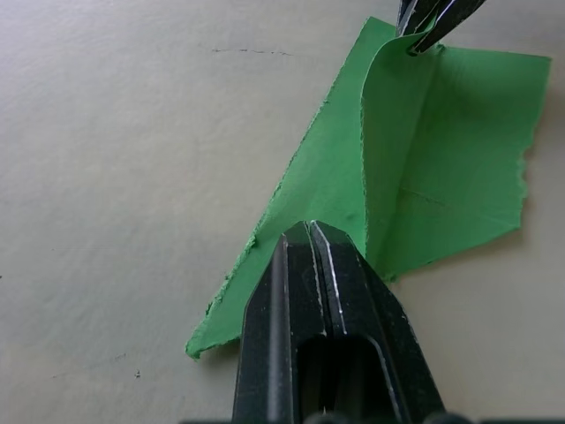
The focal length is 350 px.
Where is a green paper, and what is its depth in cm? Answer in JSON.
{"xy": [407, 161], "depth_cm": 12.2}
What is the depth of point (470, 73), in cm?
13.8
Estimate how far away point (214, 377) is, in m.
0.09
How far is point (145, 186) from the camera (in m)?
0.11
